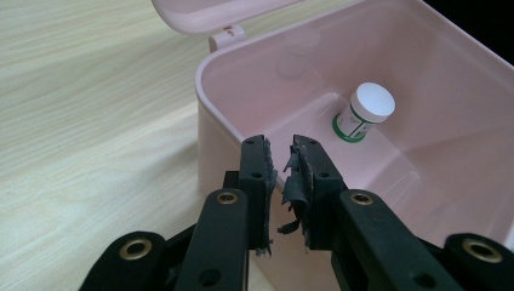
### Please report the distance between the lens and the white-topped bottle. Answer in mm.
The white-topped bottle sits about 244 mm away.

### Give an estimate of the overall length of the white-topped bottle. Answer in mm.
It's about 63 mm long.

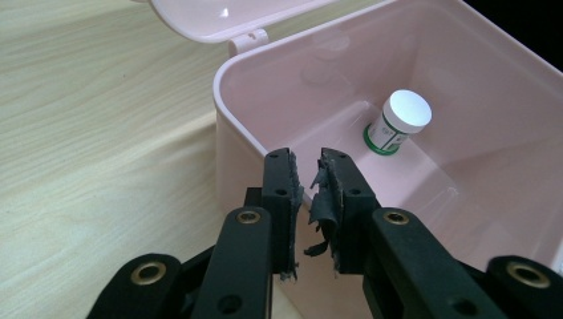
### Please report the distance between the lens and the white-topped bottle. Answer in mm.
The white-topped bottle sits about 245 mm away.

